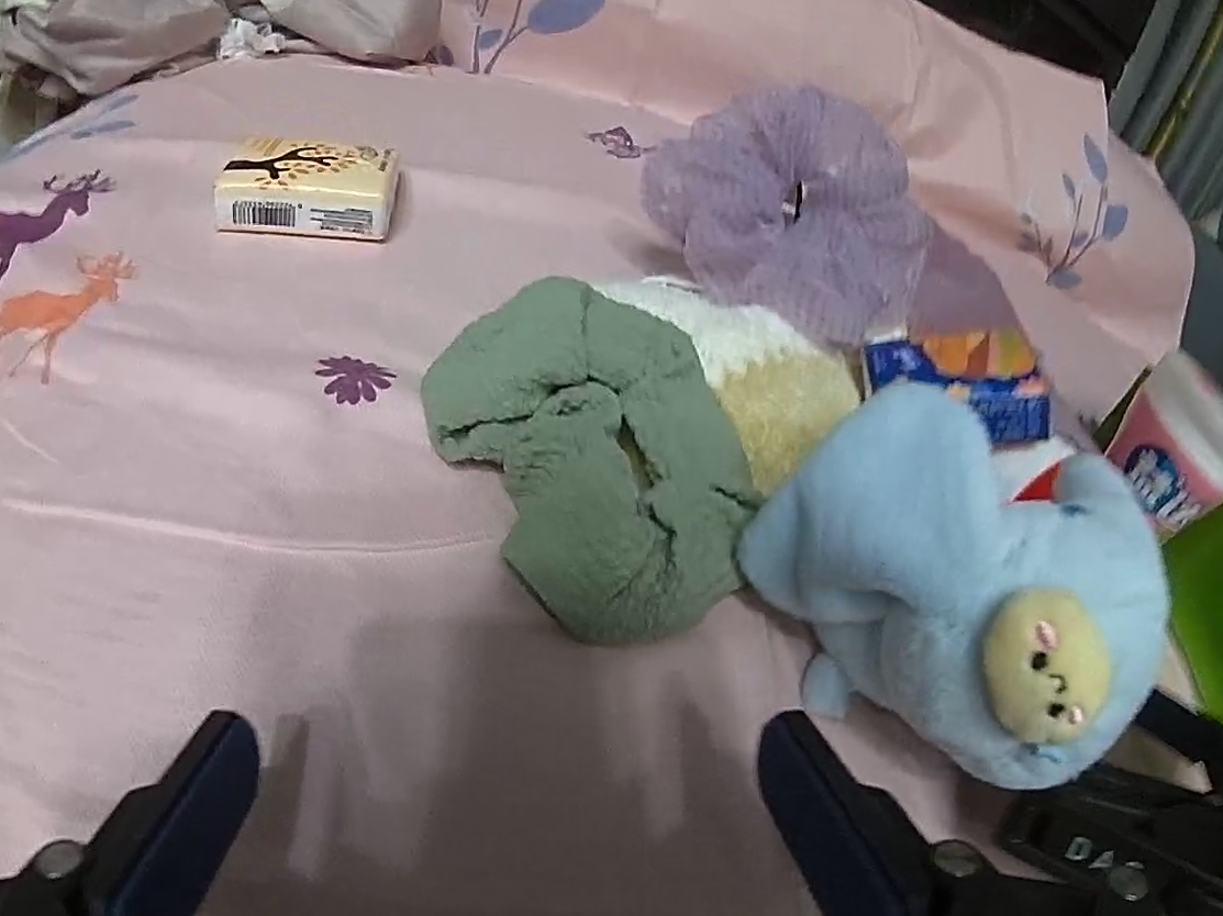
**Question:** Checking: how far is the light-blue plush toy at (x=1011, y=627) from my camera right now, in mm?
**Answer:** 101 millimeters.

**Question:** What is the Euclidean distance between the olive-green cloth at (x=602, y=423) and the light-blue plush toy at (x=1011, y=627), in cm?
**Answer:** 11.1 centimeters.

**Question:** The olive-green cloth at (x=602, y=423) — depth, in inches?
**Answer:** 6.8 inches.

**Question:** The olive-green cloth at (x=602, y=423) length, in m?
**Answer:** 0.097 meters.

